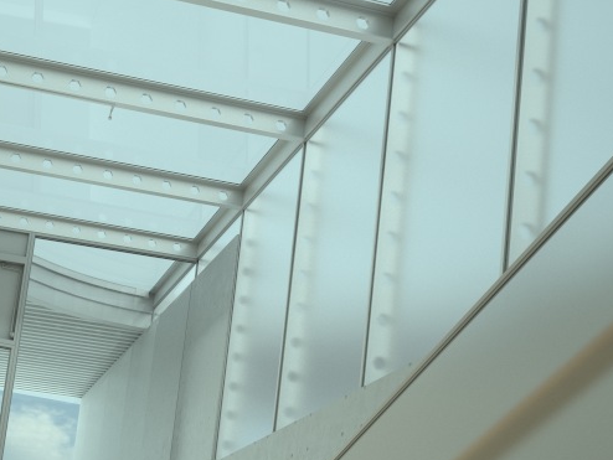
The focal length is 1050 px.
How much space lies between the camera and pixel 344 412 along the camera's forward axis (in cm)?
724

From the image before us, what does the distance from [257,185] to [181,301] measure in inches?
88.7

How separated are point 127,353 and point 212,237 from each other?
1621 millimetres

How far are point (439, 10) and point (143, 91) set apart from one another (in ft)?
9.22

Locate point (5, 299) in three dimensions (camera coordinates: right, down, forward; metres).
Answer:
(-3.34, 0.73, 11.68)

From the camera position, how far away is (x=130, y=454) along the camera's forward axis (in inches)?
454

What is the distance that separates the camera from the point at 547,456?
84.0 inches

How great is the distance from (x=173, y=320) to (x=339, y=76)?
14.0 feet

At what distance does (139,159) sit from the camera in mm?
10644

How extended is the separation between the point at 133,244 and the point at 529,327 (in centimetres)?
1037

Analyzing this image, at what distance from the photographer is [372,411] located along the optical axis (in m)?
6.80

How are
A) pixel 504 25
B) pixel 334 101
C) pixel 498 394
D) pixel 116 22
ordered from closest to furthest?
pixel 498 394 < pixel 504 25 < pixel 116 22 < pixel 334 101

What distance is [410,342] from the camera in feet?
21.8

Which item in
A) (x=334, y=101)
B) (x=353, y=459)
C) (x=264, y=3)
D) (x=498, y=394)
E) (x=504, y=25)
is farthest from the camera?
(x=334, y=101)

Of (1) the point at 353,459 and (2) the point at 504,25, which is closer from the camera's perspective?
(1) the point at 353,459

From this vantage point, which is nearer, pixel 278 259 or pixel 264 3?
pixel 264 3

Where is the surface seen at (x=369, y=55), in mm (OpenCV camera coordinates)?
(446, -1252, 8570)

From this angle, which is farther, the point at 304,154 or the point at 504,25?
the point at 304,154

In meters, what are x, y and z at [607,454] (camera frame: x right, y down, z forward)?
(0.55, 0.41, 1.96)

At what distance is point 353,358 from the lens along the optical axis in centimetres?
743

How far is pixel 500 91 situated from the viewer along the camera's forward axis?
21.0 feet

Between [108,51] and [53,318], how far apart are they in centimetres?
397

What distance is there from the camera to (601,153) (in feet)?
17.3
